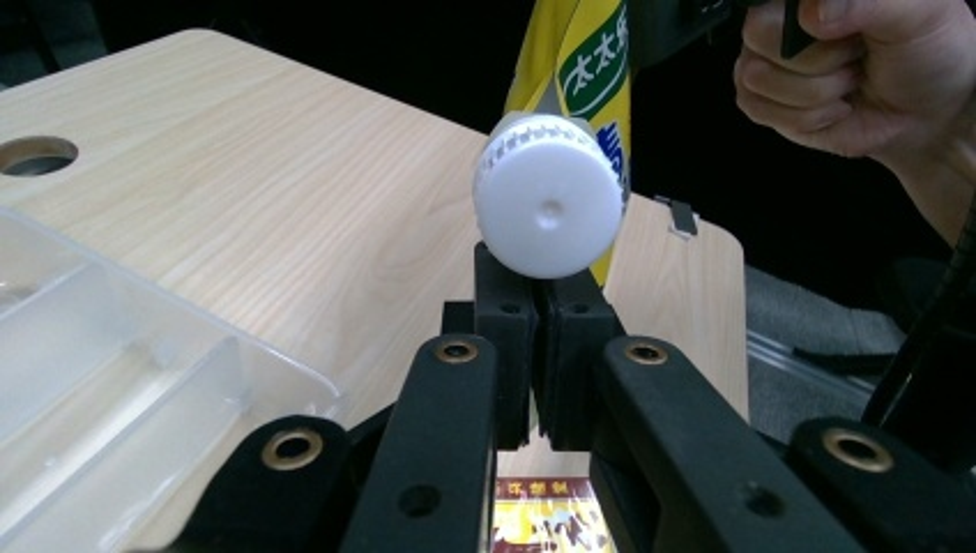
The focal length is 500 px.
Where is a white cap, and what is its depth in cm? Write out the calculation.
Pixel: (551, 197)
Opposite edges: (550, 116), (550, 277)
Apparent size = 277 − 116 = 161 px
True size ≈ 2.9 cm
Distance from the camera = focal length × true size / apparent size = 500 × 2.9 / 161 = 9.0 cm
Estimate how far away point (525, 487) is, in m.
0.23
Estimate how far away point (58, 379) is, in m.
0.23
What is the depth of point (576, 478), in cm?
24.2
